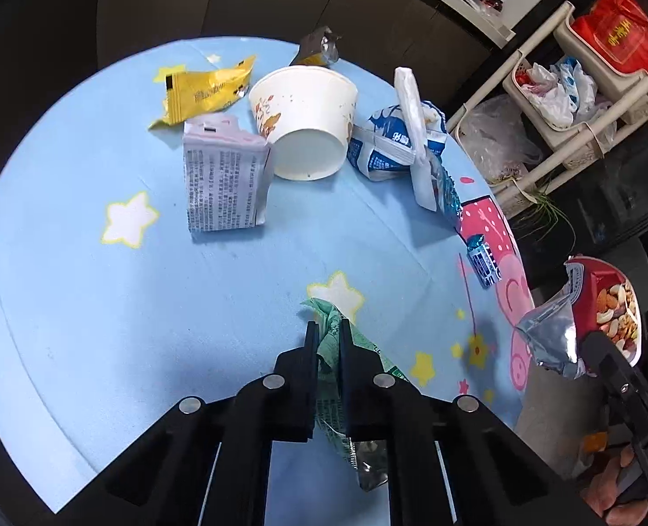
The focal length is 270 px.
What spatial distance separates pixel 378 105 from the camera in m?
0.279

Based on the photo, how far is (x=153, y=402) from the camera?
3.94 inches

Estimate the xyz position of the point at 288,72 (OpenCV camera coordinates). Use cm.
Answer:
(-2.7, -14.3, 16.3)

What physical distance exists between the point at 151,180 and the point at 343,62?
31.7 centimetres

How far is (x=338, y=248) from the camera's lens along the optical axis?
17.8cm

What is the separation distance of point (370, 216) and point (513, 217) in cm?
88.2

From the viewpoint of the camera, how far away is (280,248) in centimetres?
16.2

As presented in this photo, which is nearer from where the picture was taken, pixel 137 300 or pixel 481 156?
pixel 137 300

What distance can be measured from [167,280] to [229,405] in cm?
8.5

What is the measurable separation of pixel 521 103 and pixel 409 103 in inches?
26.94

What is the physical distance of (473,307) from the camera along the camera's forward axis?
0.210m

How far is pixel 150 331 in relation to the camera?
0.113 metres

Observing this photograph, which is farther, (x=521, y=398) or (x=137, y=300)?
(x=521, y=398)

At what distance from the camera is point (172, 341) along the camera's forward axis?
0.117 metres

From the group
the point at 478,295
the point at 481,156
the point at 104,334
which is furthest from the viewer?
the point at 481,156

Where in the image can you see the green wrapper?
(335, 366)

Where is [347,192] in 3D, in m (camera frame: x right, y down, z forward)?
(0.018, -0.054, 0.201)

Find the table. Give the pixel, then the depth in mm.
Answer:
(115, 300), 110 mm

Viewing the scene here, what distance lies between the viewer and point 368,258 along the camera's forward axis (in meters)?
0.184
